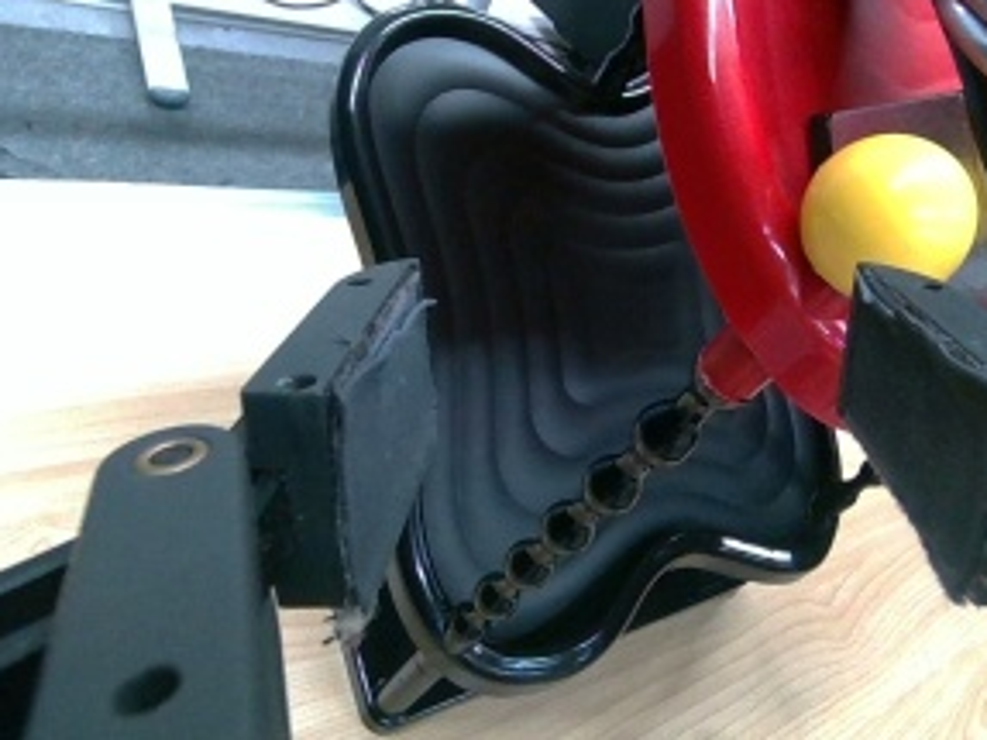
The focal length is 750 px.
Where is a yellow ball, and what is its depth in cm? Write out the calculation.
Position in the image: (888, 215)
Edge pixels: (803, 223), (973, 199)
Size in the image = √((973 − 803)² + (223 − 199)²) = 172 px
Actual size ≈ 3.0 cm
Depth = focal length × actual size / size in the image = 750 × 3.0 / 172 = 13.1 cm
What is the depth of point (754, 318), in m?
0.154
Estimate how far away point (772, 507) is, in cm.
42.0
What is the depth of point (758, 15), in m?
0.174
